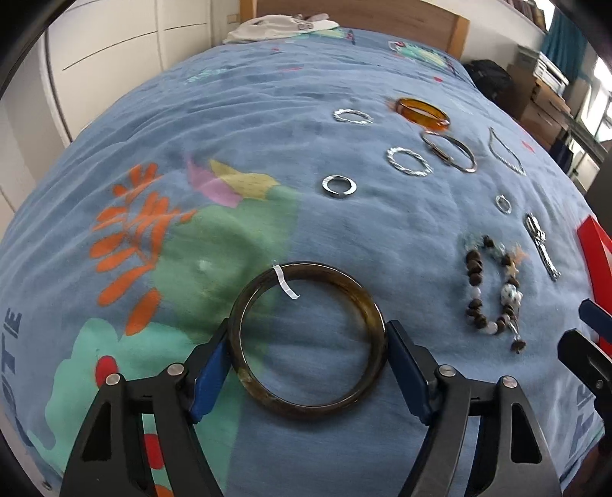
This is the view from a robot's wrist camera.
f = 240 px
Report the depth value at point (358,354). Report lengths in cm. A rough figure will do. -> 10 cm.
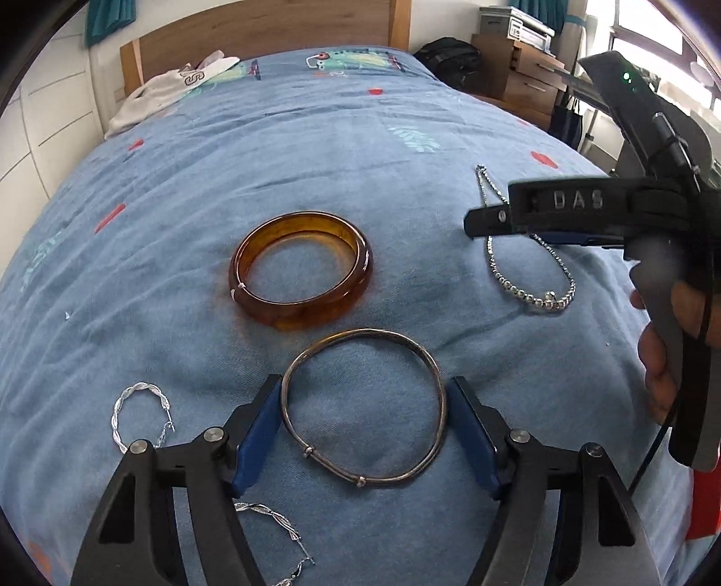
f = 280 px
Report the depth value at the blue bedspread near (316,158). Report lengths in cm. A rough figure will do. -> 23 cm.
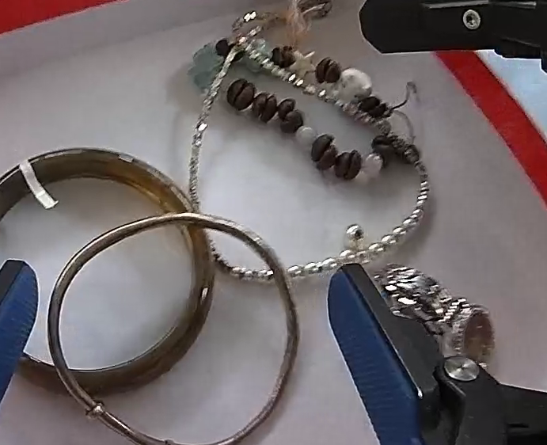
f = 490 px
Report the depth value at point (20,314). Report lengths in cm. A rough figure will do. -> 9 cm.
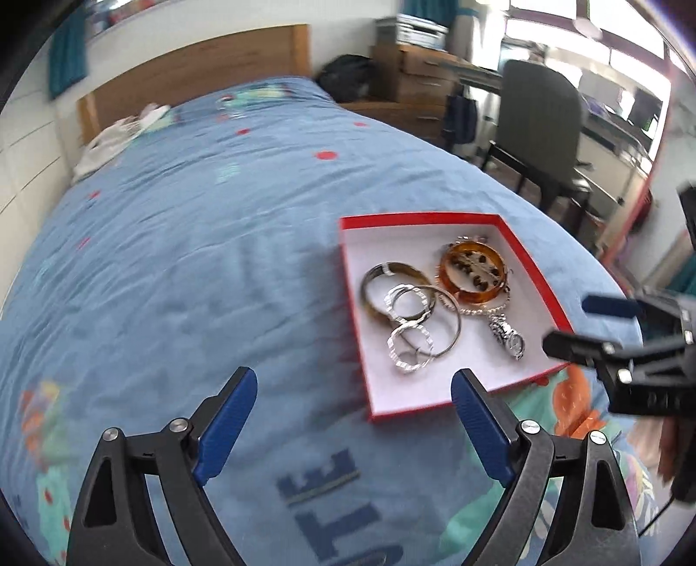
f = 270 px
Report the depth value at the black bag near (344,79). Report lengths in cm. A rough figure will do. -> 121 cm.
